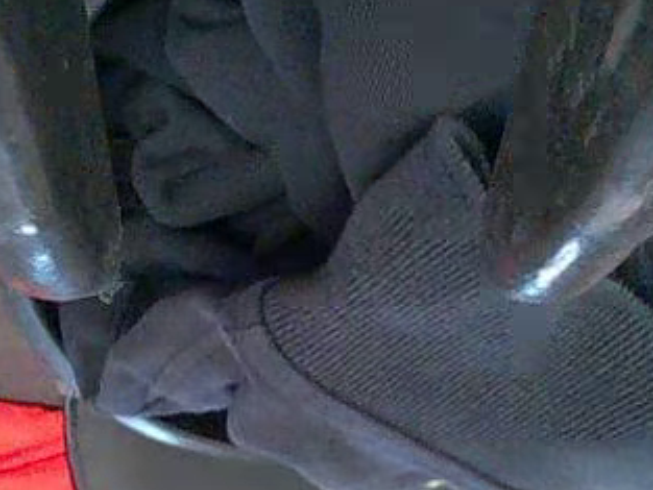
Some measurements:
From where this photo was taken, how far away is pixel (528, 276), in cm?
10.0 centimetres.
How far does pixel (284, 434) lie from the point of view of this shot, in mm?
194 millimetres.
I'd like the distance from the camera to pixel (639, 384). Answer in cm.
16.3 centimetres.
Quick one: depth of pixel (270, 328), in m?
0.165 metres.
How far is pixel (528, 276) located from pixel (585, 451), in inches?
3.5 inches.
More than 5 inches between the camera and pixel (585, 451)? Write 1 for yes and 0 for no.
1
